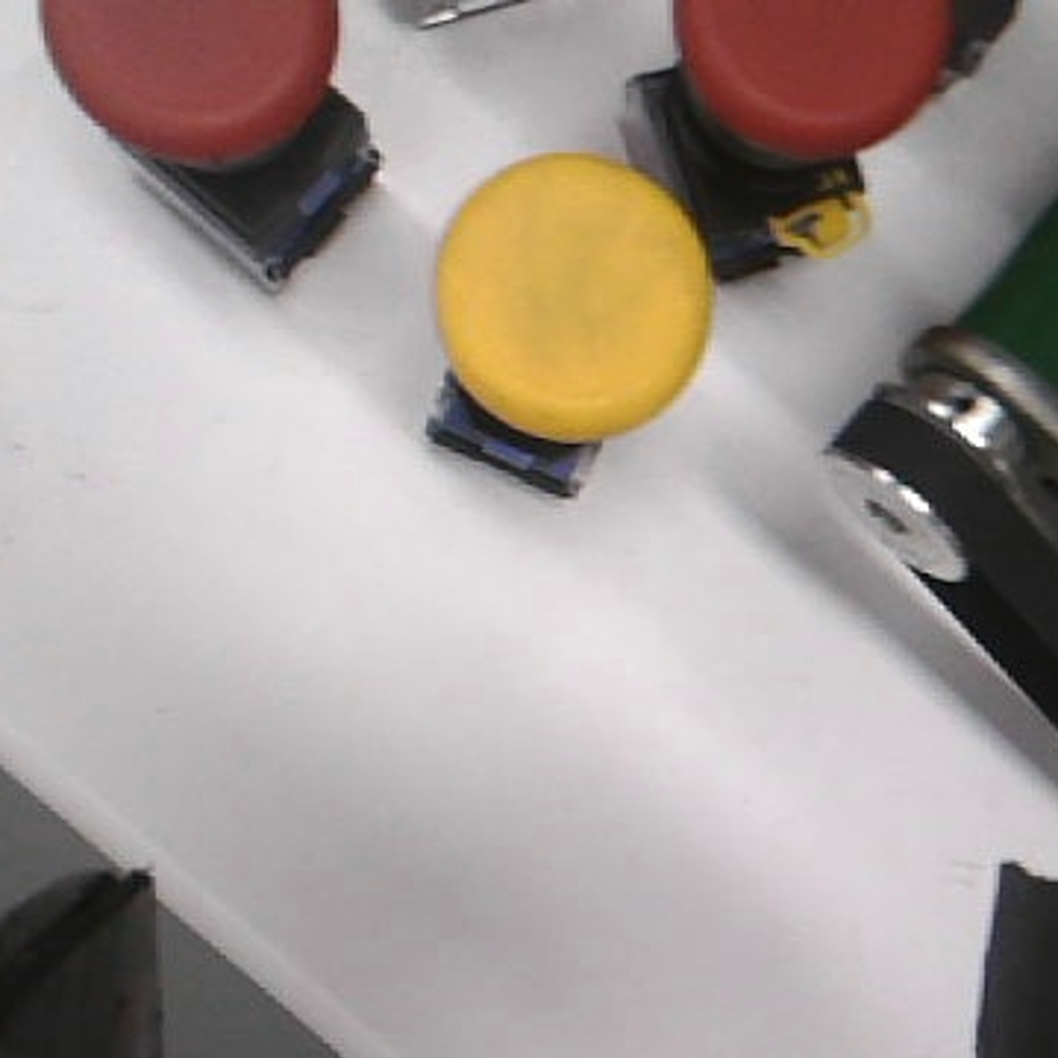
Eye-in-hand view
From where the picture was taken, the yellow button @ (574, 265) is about 19.4 cm away.
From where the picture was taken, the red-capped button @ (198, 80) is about 18.8 cm away.
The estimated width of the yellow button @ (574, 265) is 3.7 cm.
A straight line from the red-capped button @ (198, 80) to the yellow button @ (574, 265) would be 5.4 cm long.
